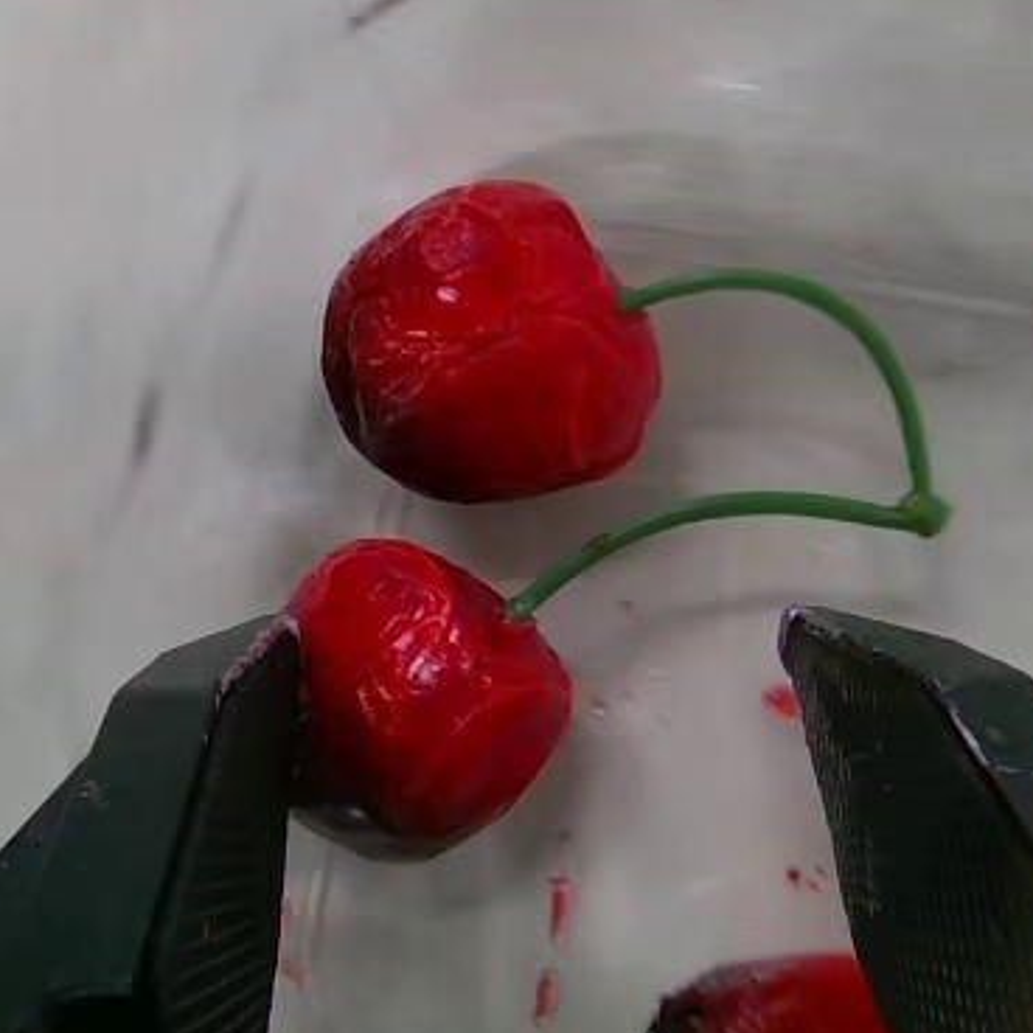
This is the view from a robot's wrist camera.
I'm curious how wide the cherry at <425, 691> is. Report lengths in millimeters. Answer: 28 millimeters.
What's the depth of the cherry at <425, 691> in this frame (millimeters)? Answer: 100 millimeters.
